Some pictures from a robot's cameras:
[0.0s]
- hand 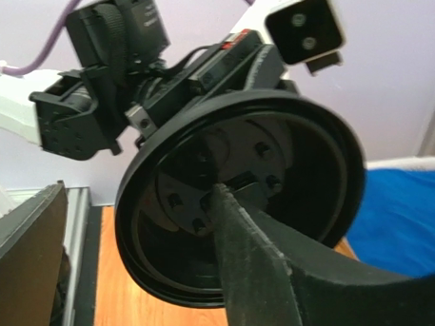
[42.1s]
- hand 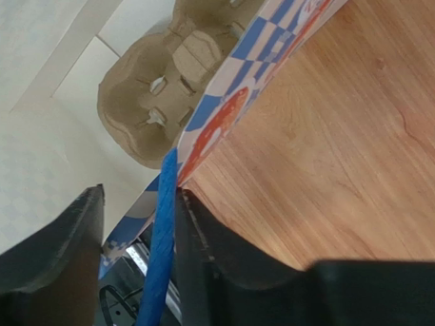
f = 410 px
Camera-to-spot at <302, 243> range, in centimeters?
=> Estimated at 41.8 cm.
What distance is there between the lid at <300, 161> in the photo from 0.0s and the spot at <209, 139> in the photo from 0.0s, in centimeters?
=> approx 3.7 cm
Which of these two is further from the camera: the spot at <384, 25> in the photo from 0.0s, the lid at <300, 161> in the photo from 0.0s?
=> That would be the spot at <384, 25> in the photo from 0.0s.
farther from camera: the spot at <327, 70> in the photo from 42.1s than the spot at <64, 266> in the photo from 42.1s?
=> Yes.
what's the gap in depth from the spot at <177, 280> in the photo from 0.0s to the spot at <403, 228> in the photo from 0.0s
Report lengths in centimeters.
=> Roughly 49.4 cm.
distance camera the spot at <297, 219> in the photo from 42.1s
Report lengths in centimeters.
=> The depth is 41.2 cm.
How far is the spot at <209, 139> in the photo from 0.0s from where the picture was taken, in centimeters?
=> Estimated at 14.6 cm.
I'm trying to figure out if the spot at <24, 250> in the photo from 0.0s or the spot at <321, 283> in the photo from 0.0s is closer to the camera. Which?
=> The spot at <321, 283> in the photo from 0.0s sits closer.
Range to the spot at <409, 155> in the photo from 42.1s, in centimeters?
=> I'd estimate 37.7 cm.
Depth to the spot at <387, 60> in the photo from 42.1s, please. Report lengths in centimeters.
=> I'd estimate 35.9 cm.
